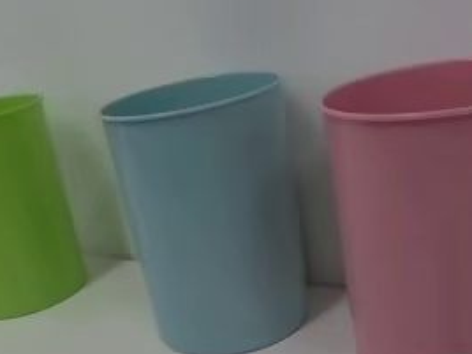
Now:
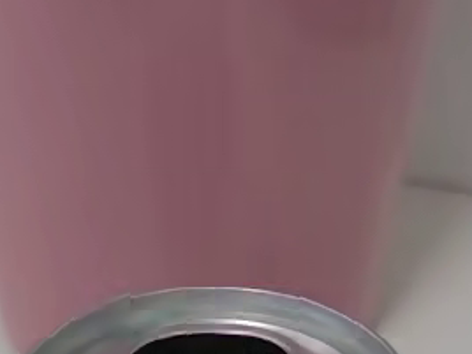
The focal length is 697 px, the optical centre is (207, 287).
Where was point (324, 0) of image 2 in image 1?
out of view
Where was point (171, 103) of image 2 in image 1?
[450, 292]
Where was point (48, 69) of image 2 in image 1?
[402, 280]
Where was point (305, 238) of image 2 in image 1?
out of view
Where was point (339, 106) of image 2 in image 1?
out of view
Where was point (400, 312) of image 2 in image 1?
out of view
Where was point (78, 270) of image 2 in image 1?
out of view
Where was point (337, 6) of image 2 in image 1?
out of view
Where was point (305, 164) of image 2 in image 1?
out of view
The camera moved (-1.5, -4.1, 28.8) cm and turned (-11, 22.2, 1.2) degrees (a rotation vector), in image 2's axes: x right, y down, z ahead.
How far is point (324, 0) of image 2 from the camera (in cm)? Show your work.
Same point in image 1: out of view, so can't triangulate
Estimated depth ≈ 15.7 cm
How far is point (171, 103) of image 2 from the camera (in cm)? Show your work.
Same point in image 1: (450, 292)
Lens distortion: small
Without the rotation = (450, 292) rotated by (11, -22.2, -1.2) degrees = (170, 156)
Parallax in y = 156 − 103 = 53 px
Pixels from centre = 156 − 287 = -131 px
Depth = (focal length × move down − pixels from centre × move ahead) / parallax = (697 × (-4.1) − (-131) × 28.8) / 53 = (-2857.7 − (-3772.8)) / 53 = 915.1 / 53 = 17.3 cm
